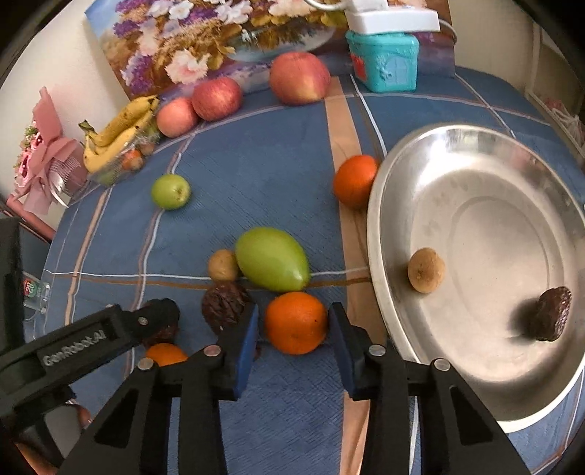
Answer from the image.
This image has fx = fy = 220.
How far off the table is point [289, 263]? 2.5 centimeters
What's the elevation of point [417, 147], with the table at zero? 2.6 centimeters
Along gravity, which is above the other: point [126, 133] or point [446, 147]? Point [126, 133]
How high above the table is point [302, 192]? 0.0 centimeters
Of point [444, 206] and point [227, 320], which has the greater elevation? Point [227, 320]
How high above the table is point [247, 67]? 4.1 centimeters
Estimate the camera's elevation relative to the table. 13.7 centimeters
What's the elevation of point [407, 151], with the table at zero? 2.7 centimeters
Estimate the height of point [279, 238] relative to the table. 2.7 centimeters
